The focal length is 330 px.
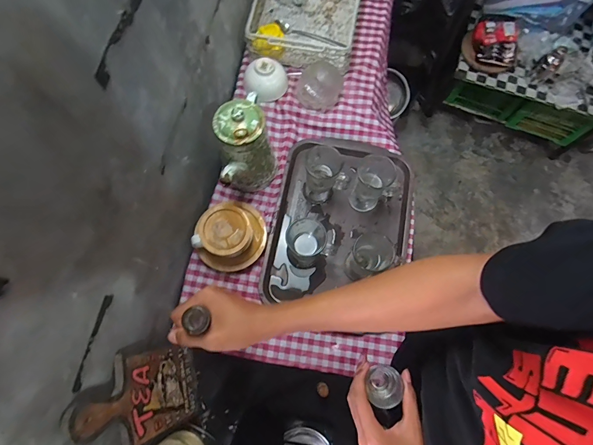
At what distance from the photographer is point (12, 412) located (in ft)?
1.088

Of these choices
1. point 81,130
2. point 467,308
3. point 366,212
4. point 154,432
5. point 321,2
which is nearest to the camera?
point 467,308

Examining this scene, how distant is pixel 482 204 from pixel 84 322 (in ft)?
5.503

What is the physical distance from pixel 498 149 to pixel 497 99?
1.178 feet

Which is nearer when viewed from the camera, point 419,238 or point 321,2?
point 321,2

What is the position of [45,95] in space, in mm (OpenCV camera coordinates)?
(-230, -116, 300)

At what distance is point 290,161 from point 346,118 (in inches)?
6.95

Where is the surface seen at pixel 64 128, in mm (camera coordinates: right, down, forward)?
(-236, -96, 332)

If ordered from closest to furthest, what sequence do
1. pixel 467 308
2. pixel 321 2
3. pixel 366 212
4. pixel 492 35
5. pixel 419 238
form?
pixel 467 308 → pixel 366 212 → pixel 321 2 → pixel 492 35 → pixel 419 238

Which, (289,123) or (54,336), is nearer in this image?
(54,336)

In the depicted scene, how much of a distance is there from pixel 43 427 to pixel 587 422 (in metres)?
0.510

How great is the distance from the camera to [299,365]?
0.674 m

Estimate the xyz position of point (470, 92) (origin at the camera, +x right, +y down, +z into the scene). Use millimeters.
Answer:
(785, -585, 1473)

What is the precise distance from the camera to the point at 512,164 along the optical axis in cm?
168.1

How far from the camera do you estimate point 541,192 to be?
1.621 meters

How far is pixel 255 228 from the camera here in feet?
2.405

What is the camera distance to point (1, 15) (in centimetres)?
25.0

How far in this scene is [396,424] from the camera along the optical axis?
0.393 meters

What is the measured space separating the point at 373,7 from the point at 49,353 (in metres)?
1.027

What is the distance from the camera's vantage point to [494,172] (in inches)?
65.64

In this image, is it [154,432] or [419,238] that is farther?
[419,238]

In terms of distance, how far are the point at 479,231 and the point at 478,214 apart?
91 millimetres

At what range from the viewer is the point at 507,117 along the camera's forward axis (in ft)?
5.015
